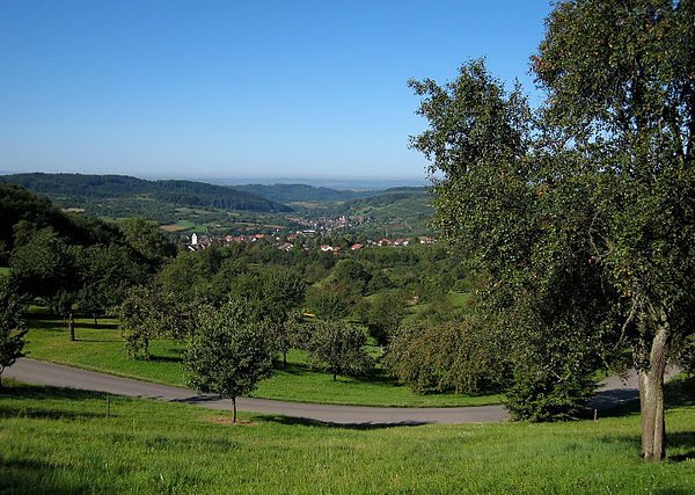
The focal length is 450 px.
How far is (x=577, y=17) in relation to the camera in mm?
10727

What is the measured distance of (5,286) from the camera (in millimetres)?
25203

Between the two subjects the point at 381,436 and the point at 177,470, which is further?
the point at 381,436

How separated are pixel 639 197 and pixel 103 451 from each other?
11.9m

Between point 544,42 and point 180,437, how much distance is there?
49.1ft

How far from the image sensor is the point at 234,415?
72.5ft

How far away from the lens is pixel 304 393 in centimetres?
3412

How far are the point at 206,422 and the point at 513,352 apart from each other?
47.2 ft

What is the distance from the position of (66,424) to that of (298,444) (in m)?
7.85

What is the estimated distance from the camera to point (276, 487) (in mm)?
7695

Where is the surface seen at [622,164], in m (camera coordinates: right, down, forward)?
(5.40, -1.64, 8.91)

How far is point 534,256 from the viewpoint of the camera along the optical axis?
921 cm

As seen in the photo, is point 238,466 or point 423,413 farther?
point 423,413

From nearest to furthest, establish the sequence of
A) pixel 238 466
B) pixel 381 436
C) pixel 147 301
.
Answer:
1. pixel 238 466
2. pixel 381 436
3. pixel 147 301

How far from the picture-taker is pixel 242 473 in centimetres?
892

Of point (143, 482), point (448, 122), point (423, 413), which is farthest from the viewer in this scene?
point (423, 413)

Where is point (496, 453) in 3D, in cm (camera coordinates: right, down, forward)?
(402, 557, 1225)

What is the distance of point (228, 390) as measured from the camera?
71.8ft

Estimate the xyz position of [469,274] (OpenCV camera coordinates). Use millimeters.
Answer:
(3375, 736, 12531)

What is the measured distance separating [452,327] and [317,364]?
13.6 meters

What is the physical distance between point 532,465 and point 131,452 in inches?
352

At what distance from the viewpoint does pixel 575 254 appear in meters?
9.39

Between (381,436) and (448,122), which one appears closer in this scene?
(448,122)
